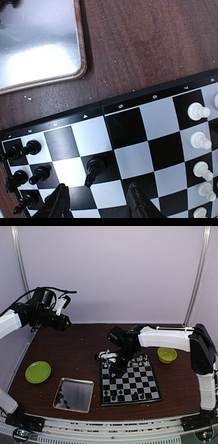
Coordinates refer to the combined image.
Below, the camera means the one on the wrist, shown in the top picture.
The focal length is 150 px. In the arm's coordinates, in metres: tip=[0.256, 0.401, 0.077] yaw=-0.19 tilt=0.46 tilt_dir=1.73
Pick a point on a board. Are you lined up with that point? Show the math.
Board: pixel (142, 136)
Spot straight below the gripper: (105, 167)
Offset right in the picture: about 0.033 m
Offset up in the picture: about 0.029 m
Picture right, in the arm's axes = (cos(yaw), sin(yaw)) = (cos(-0.19), sin(-0.19)) = (0.982, -0.189)
Picture up, in the arm's axes = (-sin(yaw), cos(yaw)) = (0.189, 0.982)
Move = offset right * picture right + offset up * picture up = 0.033 * (0.982, -0.189) + 0.029 * (0.189, 0.982) = (0.038, 0.022) m
Goal = tip + move = (0.256, 0.401) + (0.038, 0.022) = (0.294, 0.423) m
Length of the move = sqrt(0.038^2 + 0.022^2) = 0.044 m
Lined up (within 0.02 m)? 0.044 >= 0.02, so no
